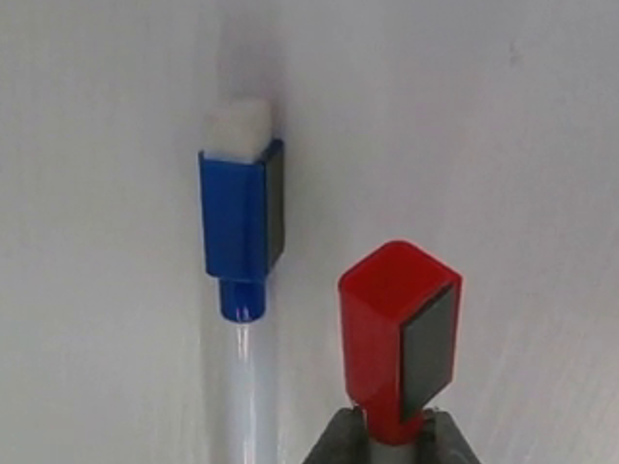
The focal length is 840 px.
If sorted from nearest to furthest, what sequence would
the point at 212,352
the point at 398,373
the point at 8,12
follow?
the point at 398,373, the point at 8,12, the point at 212,352

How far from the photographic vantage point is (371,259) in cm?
11.1

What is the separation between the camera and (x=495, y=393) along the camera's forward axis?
0.165 metres

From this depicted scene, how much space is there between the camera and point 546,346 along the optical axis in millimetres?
157

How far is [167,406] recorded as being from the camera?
0.618 ft

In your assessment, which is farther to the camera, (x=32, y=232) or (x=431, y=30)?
(x=32, y=232)

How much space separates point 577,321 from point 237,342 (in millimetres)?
68

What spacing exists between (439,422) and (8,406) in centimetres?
11.6

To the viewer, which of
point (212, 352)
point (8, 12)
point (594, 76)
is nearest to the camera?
point (594, 76)

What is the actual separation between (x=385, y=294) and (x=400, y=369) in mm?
11

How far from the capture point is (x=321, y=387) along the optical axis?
0.175 metres

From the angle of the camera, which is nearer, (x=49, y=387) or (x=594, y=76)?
(x=594, y=76)

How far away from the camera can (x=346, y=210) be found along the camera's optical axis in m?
0.155

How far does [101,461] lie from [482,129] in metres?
0.123

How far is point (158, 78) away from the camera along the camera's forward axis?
0.154m

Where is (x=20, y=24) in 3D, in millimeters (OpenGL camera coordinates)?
(-50, 36, -157)

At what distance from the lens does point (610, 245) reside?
5.69 inches

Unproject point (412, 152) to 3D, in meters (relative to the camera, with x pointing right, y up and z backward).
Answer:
(0.018, 0.014, -0.147)

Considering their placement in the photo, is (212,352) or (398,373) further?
(212,352)

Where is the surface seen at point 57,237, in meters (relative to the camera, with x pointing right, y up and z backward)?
(-0.050, -0.002, -0.175)

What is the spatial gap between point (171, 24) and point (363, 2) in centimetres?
3.4

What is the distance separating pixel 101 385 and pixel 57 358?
0.45 inches

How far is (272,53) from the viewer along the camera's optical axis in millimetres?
146
